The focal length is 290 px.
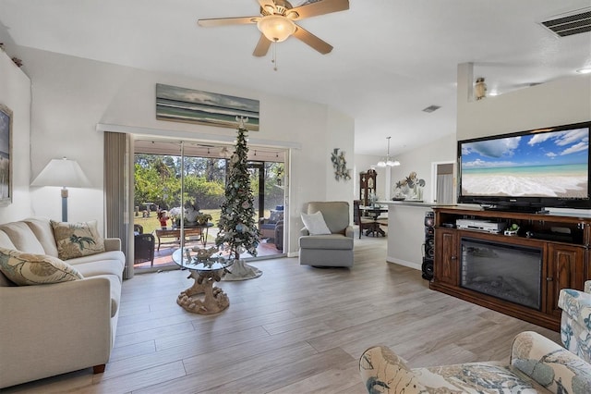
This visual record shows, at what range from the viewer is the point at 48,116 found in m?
3.52

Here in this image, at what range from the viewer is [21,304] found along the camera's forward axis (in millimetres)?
1728

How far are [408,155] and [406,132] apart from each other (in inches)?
93.2

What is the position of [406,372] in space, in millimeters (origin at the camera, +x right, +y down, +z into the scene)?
(320, 503, 836)

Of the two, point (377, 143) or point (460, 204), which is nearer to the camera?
point (460, 204)

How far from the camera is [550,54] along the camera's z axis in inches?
137

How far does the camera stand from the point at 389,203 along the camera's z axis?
4902 mm

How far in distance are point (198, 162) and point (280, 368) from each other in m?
3.48

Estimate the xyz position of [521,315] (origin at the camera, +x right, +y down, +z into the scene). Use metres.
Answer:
(2.22, 1.16, 2.86)

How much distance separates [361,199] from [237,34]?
712 centimetres

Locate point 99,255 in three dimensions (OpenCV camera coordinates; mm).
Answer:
(-2127, 635, 3154)

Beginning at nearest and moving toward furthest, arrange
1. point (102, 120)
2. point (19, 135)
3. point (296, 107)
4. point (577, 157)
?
point (577, 157) → point (19, 135) → point (102, 120) → point (296, 107)

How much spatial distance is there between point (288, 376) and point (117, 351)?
1326 mm

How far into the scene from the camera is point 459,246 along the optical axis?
344 centimetres

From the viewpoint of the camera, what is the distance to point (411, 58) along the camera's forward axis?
3.77 m

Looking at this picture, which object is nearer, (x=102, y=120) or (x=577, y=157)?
(x=577, y=157)

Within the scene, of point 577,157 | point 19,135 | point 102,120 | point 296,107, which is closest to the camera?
point 577,157

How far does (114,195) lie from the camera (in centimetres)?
387

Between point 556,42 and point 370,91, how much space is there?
243cm

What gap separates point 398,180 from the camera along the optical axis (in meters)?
10.4

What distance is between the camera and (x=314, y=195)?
5602 millimetres

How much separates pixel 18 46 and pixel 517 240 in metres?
5.86

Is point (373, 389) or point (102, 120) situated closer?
point (373, 389)
